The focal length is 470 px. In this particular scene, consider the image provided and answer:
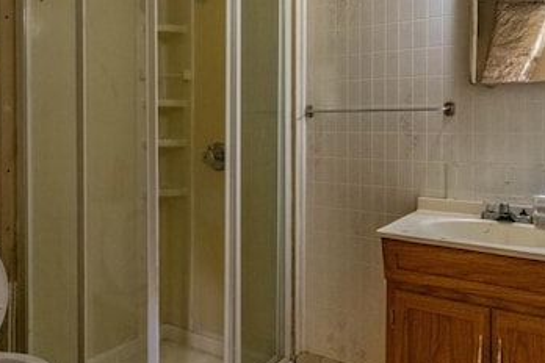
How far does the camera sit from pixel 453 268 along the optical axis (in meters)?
1.41

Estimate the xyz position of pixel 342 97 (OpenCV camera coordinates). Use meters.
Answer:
(0.30, -0.36, 2.00)

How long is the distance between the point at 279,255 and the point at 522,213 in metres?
1.00

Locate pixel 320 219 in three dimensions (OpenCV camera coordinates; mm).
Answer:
(214, 163, 2118)

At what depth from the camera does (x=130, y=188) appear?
5.97 ft

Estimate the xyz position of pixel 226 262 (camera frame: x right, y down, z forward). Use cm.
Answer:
(-18, 32, 195)

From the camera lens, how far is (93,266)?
6.27 feet

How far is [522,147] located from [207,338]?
153cm

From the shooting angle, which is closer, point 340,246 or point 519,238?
point 519,238

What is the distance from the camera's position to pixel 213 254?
6.89 feet

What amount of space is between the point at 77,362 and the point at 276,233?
92 cm

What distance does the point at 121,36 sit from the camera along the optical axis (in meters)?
1.78

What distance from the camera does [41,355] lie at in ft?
6.41

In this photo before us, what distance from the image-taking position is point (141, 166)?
1697 millimetres

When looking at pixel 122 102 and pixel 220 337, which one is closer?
pixel 122 102

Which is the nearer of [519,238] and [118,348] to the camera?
[519,238]

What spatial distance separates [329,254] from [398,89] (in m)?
0.77

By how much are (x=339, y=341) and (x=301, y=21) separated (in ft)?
4.64

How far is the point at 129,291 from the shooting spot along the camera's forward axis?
1865 millimetres

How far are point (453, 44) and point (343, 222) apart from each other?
855mm

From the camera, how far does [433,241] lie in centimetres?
143
